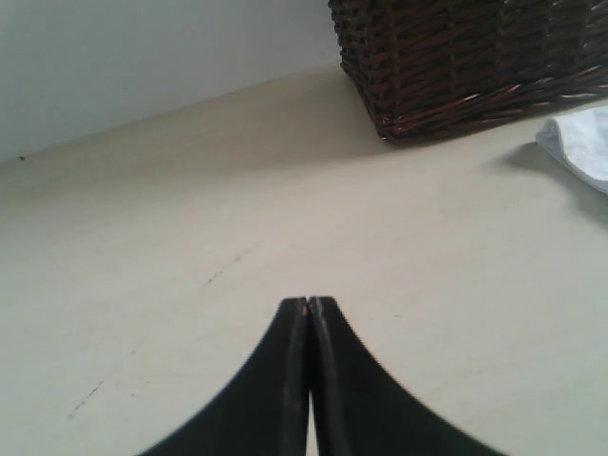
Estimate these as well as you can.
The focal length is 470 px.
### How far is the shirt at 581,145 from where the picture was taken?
Approx. 39.1 cm

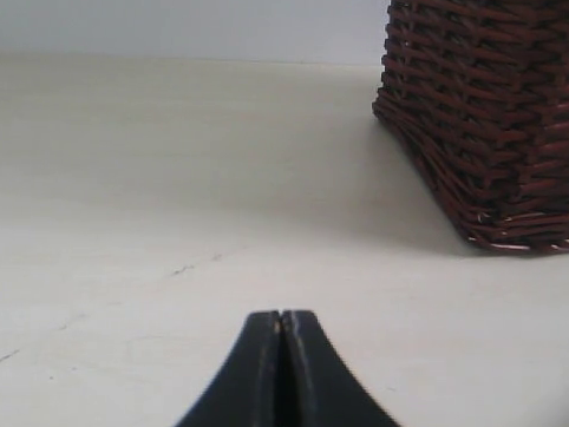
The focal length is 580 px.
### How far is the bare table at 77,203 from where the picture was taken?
Approx. 42.6 cm

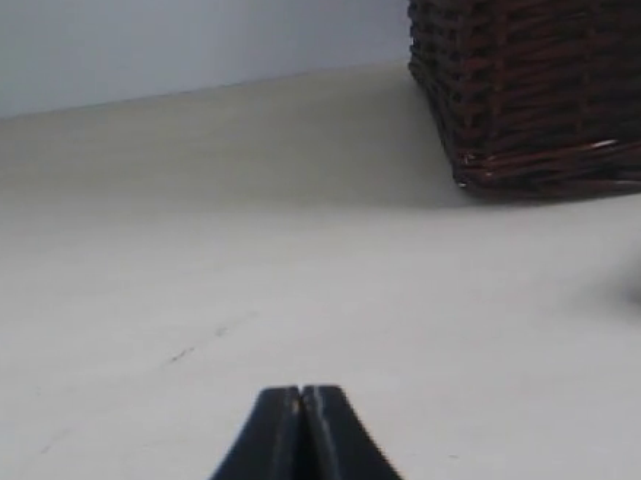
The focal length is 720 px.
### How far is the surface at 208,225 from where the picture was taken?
Approx. 46.4 cm

